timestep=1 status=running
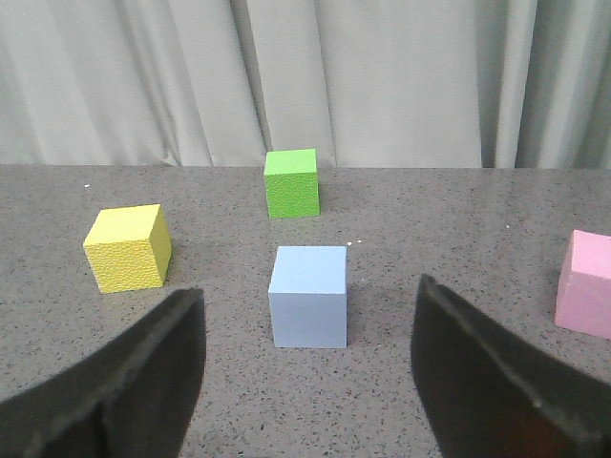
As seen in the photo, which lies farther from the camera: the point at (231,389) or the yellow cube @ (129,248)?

yellow cube @ (129,248)

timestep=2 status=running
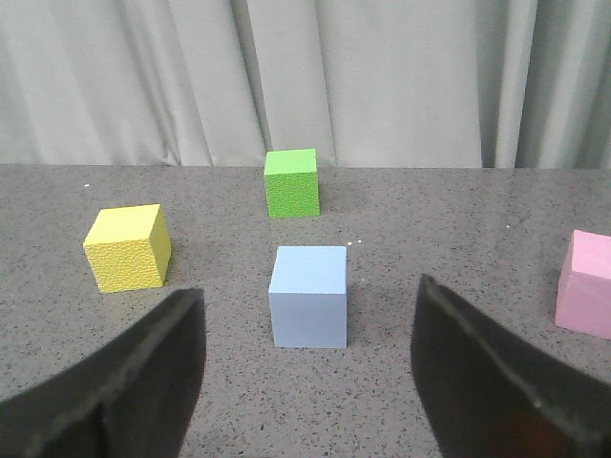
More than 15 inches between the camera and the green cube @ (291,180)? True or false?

True.

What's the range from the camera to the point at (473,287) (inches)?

17.2

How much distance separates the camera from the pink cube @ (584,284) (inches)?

14.2

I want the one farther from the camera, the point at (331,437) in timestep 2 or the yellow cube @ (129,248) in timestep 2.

yellow cube @ (129,248) in timestep 2

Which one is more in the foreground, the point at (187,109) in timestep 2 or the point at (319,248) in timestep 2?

point at (319,248) in timestep 2

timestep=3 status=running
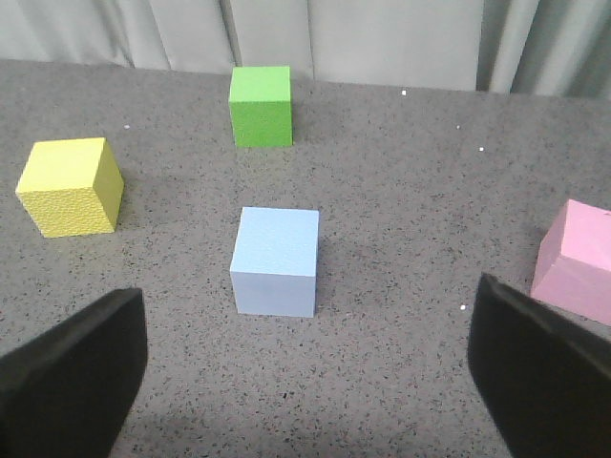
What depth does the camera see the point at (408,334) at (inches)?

14.1

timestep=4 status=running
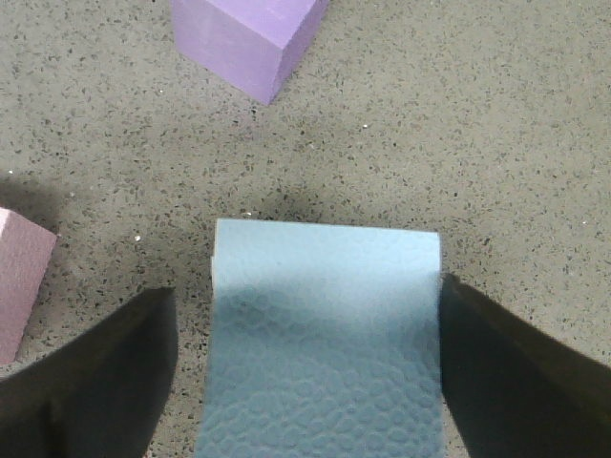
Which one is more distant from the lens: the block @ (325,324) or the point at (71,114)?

point at (71,114)

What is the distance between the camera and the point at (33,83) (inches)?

9.4

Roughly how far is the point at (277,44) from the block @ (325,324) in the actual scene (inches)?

5.4

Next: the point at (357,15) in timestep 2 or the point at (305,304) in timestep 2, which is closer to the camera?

point at (305,304) in timestep 2

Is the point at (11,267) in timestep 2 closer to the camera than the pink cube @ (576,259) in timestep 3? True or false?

False.

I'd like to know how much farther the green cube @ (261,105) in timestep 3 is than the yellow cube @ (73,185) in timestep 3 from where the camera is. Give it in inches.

3.1

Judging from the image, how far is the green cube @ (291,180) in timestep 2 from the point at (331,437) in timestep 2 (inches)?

11.1

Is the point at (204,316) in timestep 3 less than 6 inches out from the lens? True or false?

False.

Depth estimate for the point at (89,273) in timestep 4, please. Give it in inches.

8.8

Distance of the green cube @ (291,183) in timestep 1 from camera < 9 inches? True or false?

False.

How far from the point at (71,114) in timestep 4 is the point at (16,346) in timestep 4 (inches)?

4.5

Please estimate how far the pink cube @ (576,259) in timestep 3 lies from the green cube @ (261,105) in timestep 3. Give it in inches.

11.7

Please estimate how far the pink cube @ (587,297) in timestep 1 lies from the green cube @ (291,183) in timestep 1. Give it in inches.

12.0

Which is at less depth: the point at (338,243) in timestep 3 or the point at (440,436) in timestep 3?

point at (440,436) in timestep 3

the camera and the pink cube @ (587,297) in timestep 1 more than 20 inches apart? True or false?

False.

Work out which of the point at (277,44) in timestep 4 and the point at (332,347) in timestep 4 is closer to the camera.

point at (332,347) in timestep 4

